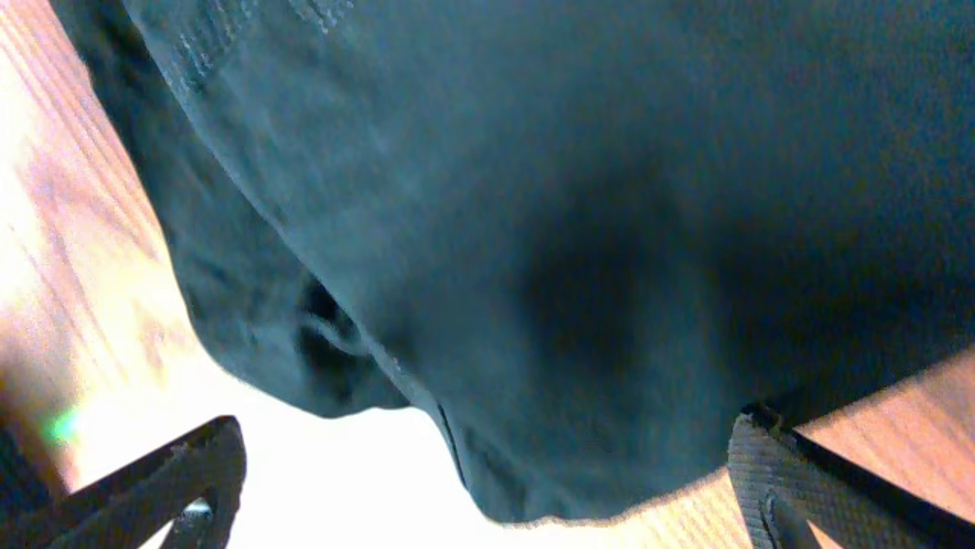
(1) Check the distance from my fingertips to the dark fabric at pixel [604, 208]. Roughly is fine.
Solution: Approx. 2 in
